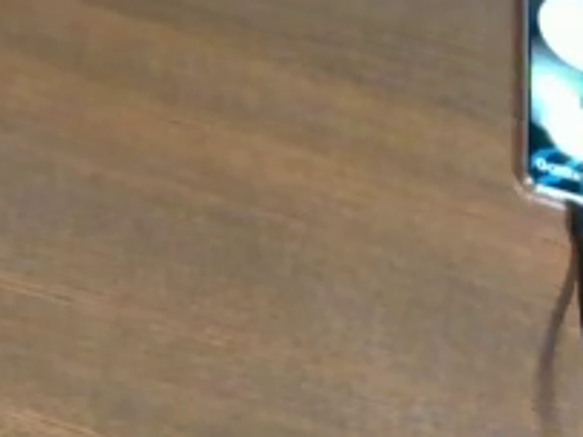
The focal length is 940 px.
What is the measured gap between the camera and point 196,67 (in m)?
0.490

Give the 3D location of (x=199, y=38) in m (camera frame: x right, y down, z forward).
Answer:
(-0.050, -0.097, 0.500)

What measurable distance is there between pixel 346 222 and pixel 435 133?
0.273 feet

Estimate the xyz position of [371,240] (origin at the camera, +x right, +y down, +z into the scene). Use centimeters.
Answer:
(3.8, 1.0, 48.5)

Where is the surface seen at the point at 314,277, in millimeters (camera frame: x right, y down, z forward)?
(9, 28, 463)

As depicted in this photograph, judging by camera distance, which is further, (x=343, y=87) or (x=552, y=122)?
(x=552, y=122)

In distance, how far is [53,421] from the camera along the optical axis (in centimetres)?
38.6

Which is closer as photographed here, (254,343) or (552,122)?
(254,343)

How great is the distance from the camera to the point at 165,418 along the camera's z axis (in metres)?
0.406

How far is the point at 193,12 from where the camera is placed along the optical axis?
50.6 centimetres

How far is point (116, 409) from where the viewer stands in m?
0.399

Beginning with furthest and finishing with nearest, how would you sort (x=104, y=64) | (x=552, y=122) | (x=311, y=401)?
(x=552, y=122) → (x=104, y=64) → (x=311, y=401)

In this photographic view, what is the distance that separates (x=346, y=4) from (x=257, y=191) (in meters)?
0.142

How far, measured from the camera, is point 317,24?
534mm

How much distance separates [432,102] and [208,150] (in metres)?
0.140

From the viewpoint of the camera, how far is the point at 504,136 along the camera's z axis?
547 mm

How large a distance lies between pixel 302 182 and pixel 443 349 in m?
0.106

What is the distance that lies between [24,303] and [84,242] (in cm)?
4.1

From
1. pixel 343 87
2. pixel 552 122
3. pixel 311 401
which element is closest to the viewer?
pixel 311 401

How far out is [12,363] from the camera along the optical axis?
0.389 metres

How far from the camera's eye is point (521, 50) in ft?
1.910

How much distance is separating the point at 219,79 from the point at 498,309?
0.600 feet
